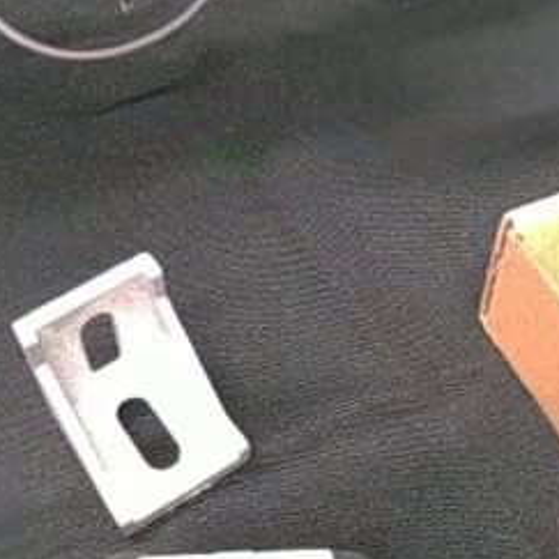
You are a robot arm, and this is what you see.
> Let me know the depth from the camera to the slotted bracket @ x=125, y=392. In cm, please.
22.5
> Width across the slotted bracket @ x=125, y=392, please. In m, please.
0.037
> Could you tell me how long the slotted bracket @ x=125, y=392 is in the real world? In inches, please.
2.2
